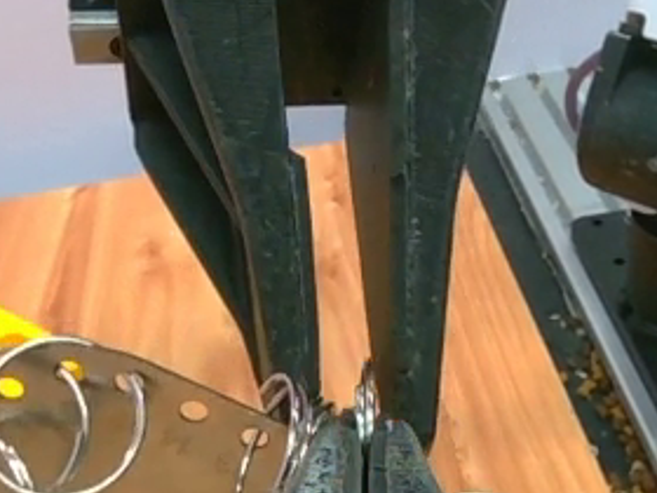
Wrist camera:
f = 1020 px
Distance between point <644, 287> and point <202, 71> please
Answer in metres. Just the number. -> 0.373
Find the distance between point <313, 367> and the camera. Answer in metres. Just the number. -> 0.151
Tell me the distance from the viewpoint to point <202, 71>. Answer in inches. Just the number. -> 5.6
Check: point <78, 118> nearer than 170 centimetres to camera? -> Yep
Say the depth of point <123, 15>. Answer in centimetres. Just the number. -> 17.6
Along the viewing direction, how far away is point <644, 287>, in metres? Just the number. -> 0.472
